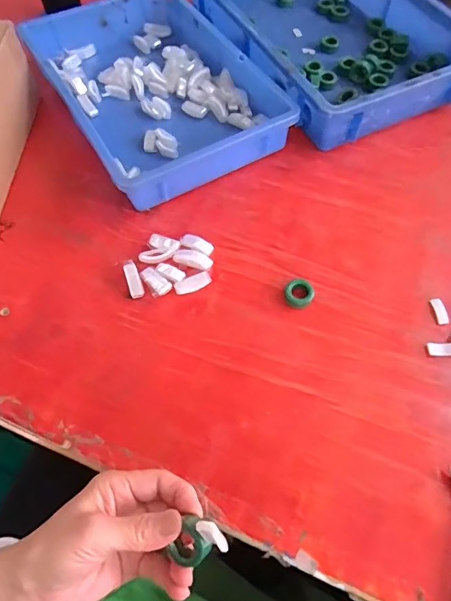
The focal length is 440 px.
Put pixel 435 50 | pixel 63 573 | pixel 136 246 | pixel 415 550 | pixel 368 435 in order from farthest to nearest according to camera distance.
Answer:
pixel 435 50, pixel 136 246, pixel 368 435, pixel 415 550, pixel 63 573

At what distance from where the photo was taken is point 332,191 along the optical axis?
0.545m

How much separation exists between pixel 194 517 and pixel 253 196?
373mm

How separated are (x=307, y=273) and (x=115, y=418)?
24.9 centimetres

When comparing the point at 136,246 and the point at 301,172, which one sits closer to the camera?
the point at 136,246

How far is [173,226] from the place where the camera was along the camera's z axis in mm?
521

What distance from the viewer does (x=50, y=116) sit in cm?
63.2

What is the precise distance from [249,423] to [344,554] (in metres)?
0.130

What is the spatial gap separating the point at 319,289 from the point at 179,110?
343 millimetres

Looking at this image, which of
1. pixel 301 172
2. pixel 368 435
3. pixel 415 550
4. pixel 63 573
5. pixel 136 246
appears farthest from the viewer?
pixel 301 172

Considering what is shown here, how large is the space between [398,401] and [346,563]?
14.7 centimetres

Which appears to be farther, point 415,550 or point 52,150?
point 52,150

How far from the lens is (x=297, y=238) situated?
0.510 metres

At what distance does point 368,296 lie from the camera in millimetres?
470

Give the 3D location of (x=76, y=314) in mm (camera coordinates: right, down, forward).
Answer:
(-154, 14, 464)

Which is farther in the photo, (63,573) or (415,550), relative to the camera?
(415,550)

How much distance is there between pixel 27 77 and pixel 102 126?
12.1cm

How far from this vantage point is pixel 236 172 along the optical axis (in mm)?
564

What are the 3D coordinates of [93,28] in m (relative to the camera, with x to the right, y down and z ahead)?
(-0.201, -0.415, 0.667)

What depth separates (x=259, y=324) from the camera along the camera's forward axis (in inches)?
17.91

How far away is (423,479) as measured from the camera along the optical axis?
38.0 centimetres

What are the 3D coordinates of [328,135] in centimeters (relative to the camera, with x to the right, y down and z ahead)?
(13.3, -21.2, 55.1)

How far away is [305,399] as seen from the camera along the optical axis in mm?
420
